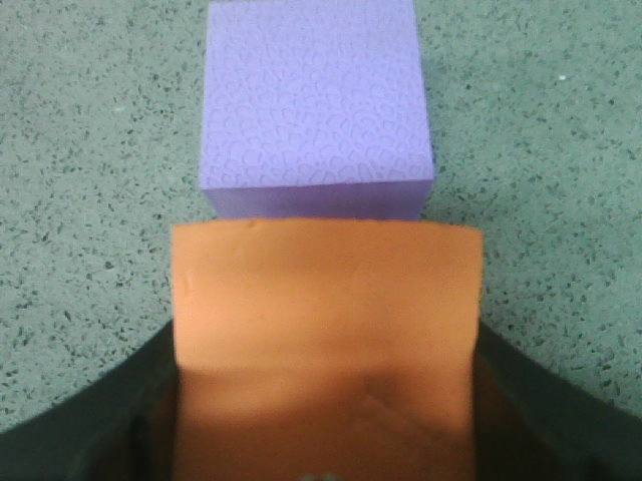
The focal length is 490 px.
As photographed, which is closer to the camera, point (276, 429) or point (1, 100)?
point (276, 429)

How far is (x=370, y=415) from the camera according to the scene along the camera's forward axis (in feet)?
0.28

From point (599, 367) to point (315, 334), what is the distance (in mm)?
123

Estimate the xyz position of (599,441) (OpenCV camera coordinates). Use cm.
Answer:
(3.6, 2.9, 6.5)

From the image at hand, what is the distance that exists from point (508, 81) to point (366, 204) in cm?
10.4

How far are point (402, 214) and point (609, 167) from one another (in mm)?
95

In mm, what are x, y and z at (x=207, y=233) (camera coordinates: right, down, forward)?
(-20, 3, 84)

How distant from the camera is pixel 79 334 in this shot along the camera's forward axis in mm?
173

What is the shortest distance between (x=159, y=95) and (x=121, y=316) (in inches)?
3.61

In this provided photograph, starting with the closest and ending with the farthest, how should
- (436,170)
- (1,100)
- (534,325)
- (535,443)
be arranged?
(535,443)
(534,325)
(436,170)
(1,100)

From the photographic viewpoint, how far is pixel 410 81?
13.3cm

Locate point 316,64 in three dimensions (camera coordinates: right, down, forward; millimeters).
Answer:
(-2, -43, 137)

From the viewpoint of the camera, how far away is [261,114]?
132 millimetres

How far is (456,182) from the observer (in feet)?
0.61

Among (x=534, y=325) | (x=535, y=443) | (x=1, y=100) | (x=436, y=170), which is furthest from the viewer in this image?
(x=1, y=100)

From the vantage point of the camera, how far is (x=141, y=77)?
210mm

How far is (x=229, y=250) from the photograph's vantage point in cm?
8.4

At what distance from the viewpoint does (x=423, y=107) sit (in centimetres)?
13.0

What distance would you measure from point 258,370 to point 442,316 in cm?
3.4

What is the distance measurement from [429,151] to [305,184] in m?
0.03

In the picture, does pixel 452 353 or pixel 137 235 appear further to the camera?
pixel 137 235

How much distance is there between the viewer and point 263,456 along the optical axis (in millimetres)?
83

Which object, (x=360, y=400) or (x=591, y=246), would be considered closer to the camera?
(x=360, y=400)
